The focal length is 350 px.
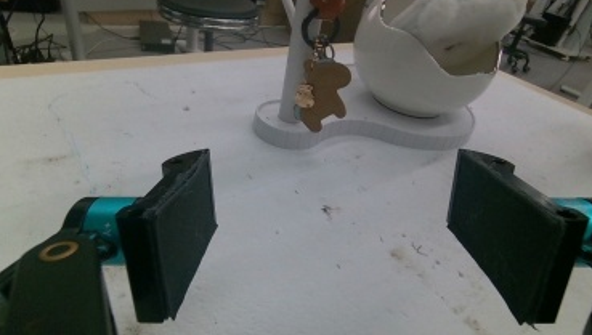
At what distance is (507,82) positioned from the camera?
0.56 metres

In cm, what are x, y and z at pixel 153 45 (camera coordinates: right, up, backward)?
(-81.9, 70.1, -200.8)

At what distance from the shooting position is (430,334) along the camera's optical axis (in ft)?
0.55

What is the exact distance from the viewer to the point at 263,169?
0.25m

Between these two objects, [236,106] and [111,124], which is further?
[236,106]

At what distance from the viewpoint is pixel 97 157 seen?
231mm

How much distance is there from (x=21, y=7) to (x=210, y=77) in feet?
7.20

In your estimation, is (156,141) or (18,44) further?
(18,44)

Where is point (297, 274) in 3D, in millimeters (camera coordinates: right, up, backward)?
(1, -57, -184)

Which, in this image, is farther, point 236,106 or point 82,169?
point 236,106

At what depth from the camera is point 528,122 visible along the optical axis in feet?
1.40

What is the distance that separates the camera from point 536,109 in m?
0.47

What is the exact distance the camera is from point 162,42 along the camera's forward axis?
2030 mm

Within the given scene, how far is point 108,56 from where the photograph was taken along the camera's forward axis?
1.82 m

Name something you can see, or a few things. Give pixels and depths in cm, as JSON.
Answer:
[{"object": "bear keychain", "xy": [323, 93], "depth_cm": 25.2}, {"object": "glossy white egg-shaped bowl", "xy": [422, 72], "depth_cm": 28.9}, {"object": "white post", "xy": [294, 48], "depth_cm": 25.8}]

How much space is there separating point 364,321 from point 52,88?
0.990ft

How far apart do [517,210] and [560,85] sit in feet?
11.28
